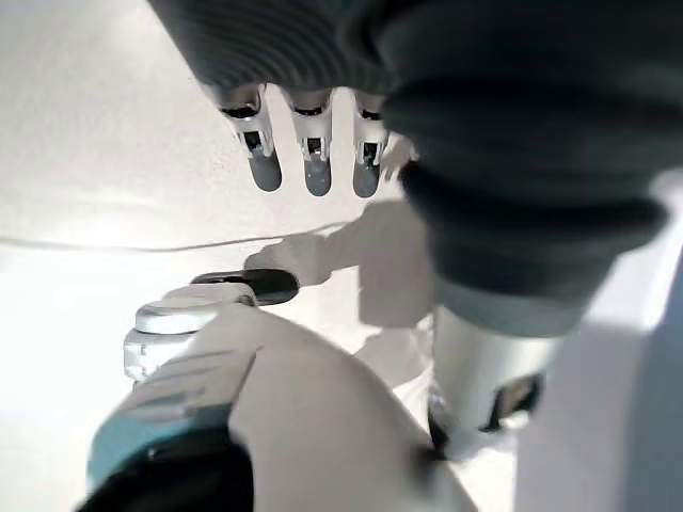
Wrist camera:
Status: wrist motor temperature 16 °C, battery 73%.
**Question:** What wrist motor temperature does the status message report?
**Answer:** 16 °C

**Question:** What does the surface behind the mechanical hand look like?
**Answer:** Plain and whitish, with a thin line

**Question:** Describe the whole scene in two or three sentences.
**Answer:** Parts of a mechanical hand, with dark-tipped metallic fingers and a ribbed black section, fill much of the view. Behind them is a plain, pale surface crossed by a thin dark line. The hand casts a soft shadow, and the left side is very brightly lit.

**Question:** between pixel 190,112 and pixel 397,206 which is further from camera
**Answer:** That would be pixel 397,206.

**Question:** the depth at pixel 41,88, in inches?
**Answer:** Approximately 21.9 inches.

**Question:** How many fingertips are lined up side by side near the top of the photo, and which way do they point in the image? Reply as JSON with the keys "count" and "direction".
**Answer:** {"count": 3, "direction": "down"}

